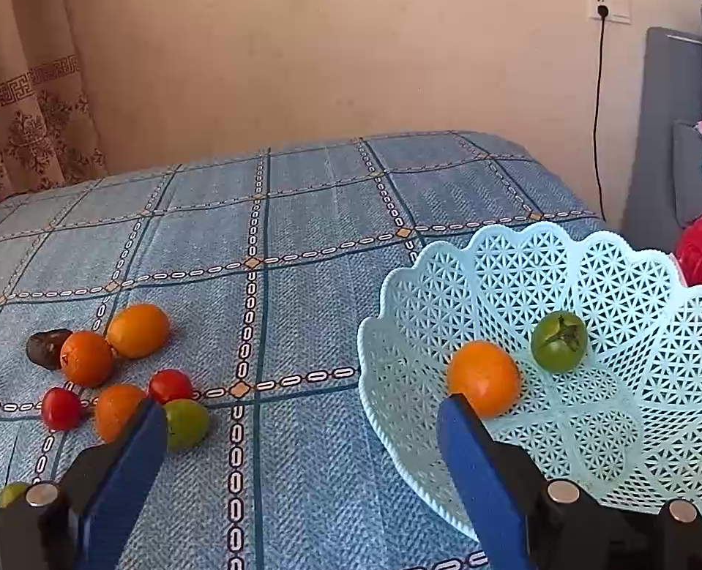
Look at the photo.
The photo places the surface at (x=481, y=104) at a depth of 117.6 centimetres.
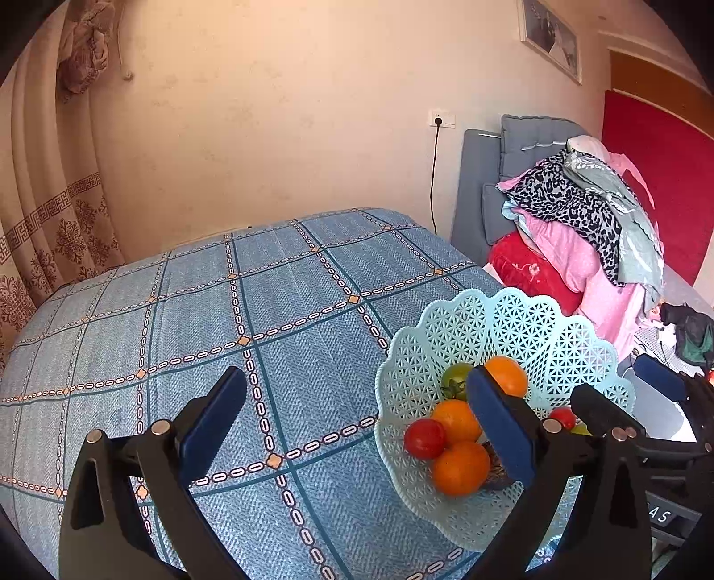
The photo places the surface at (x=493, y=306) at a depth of 22.8 centimetres.
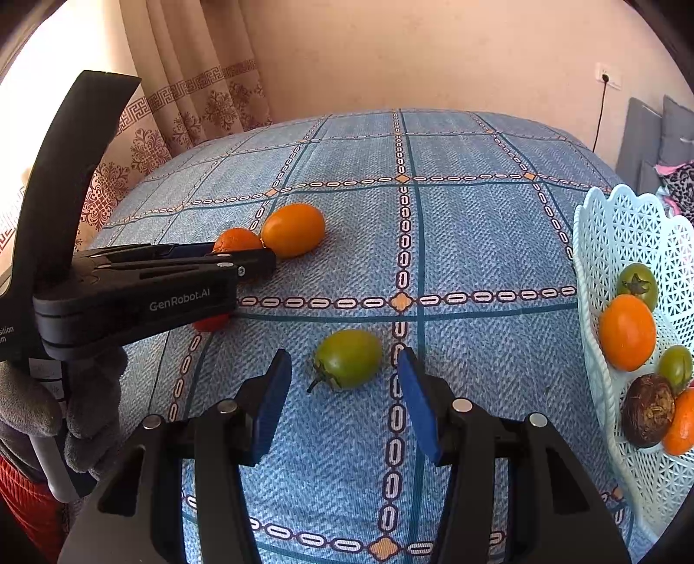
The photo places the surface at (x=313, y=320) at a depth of 14.9 centimetres.
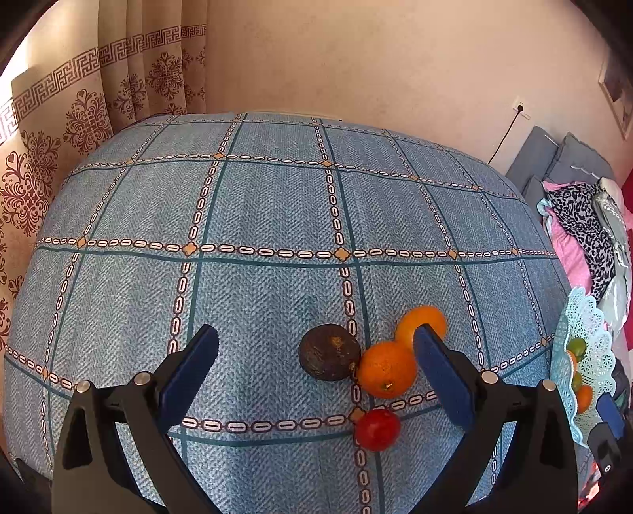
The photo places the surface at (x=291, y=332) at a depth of 16.1 centimetres.
